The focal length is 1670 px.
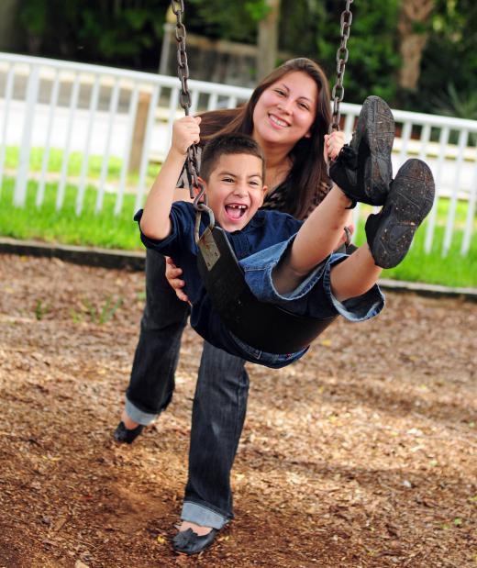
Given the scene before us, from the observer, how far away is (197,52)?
29.4 metres

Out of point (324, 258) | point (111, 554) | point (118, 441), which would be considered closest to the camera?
point (324, 258)

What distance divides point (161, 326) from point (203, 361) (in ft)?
2.29

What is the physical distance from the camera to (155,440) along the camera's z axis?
6481 millimetres

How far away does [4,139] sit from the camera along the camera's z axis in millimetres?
11356

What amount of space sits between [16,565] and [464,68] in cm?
2366

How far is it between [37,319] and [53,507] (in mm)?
3466

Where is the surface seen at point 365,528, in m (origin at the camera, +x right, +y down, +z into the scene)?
(0.42, 0.82, 5.59)

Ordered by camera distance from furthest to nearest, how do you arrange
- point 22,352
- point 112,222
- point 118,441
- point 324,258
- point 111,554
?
point 112,222 > point 22,352 > point 118,441 > point 111,554 > point 324,258

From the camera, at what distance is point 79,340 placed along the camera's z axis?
27.2 ft

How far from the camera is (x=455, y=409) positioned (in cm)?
784

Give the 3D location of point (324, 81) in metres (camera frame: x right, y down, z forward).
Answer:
(0.27, -0.63, 5.22)

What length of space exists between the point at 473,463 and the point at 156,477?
1445 millimetres

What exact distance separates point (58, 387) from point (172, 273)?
2.50 m

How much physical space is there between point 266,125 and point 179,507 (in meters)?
1.35

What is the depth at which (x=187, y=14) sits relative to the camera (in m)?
31.4

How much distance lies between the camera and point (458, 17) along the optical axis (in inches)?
1114

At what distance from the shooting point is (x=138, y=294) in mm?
9977

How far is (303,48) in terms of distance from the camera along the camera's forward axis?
28.4 m

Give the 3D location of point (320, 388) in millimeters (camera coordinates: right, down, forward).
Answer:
(392, 500, 7994)

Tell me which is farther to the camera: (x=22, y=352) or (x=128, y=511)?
(x=22, y=352)

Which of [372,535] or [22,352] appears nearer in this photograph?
[372,535]
